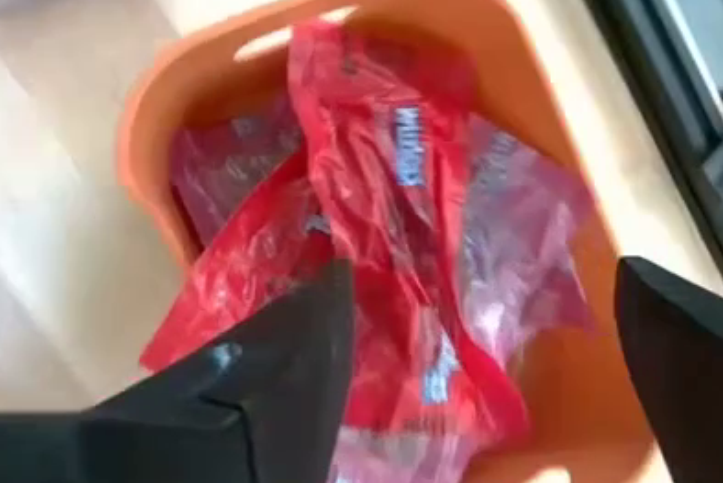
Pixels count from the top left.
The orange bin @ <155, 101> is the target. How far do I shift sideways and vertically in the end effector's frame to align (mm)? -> Left: 74 millimetres and up: 27 millimetres
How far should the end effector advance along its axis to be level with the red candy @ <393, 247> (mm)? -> Roughly 42 millimetres
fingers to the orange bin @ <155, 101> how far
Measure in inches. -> Roughly 3.4 inches
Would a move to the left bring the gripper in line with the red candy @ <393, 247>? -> Yes
